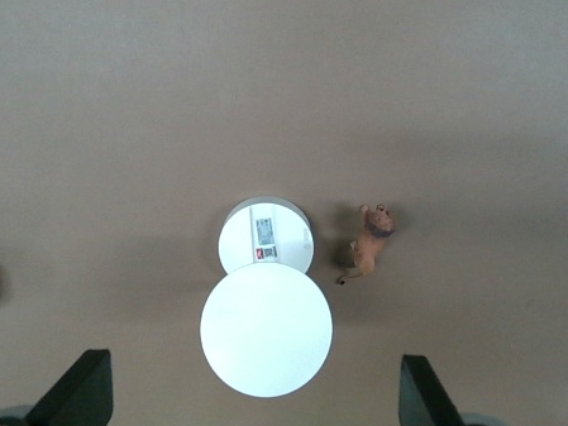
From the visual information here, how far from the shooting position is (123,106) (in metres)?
0.591

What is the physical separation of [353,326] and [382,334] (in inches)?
1.68

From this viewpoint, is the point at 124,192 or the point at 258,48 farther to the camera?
the point at 124,192

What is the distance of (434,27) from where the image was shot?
1.876 feet

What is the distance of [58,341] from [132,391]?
0.402ft

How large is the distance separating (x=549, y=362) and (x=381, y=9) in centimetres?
54.0

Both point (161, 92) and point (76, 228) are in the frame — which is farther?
point (76, 228)

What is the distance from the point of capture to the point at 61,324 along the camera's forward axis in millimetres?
668

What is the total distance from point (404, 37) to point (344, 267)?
0.980 ft

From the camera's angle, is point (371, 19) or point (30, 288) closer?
point (371, 19)

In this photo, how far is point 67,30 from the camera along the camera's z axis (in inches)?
22.24

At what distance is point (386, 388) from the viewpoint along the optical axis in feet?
2.315

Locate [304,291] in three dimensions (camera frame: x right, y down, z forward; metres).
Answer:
(0.018, 0.070, 0.442)

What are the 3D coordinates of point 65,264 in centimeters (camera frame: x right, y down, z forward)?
(-28.7, 6.8, 64.4)

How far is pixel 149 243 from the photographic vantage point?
2.096ft

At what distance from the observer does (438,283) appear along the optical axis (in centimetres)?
66.2

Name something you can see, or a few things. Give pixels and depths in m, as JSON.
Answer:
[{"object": "table", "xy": [256, 374], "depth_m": 0.429}]

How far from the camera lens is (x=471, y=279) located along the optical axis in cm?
66.2
